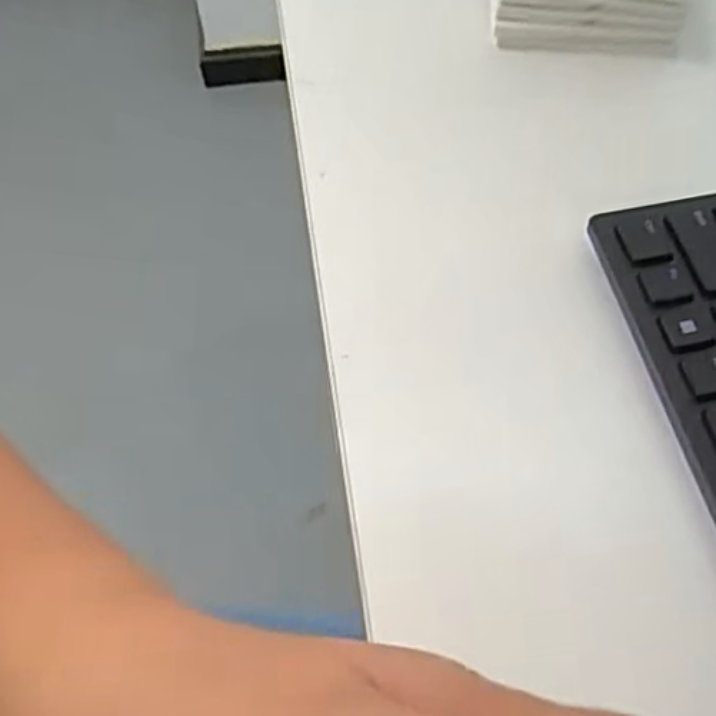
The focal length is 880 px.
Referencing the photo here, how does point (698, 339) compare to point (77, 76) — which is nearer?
point (698, 339)

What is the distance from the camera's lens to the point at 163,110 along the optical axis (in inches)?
65.01

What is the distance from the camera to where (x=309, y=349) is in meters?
1.938

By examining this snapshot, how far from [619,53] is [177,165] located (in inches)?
56.28

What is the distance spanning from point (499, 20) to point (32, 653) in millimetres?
313

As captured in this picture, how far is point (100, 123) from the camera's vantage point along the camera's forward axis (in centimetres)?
172.1

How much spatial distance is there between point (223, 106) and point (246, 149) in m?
0.099

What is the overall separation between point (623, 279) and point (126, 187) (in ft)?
5.277

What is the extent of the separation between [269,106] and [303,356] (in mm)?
601

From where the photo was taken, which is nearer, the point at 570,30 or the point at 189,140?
the point at 570,30

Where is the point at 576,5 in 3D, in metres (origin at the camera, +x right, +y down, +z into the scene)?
(0.096, -0.155, 0.372)

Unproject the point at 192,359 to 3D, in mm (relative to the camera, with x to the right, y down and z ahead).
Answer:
(-359, 0, 1977)

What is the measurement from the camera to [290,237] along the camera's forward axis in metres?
1.779

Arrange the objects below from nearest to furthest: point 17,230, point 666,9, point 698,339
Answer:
point 698,339
point 666,9
point 17,230

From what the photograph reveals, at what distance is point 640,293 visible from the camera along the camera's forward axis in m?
0.297

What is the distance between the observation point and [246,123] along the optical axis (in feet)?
5.233

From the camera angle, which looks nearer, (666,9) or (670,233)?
(670,233)

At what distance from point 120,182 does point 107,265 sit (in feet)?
0.625

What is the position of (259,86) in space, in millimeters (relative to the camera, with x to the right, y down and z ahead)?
(-165, -460, 1491)

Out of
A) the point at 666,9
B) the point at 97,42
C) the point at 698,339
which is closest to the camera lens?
the point at 698,339

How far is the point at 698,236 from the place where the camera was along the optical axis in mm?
301

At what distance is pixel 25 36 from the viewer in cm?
167.1

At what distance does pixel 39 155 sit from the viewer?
177.8cm
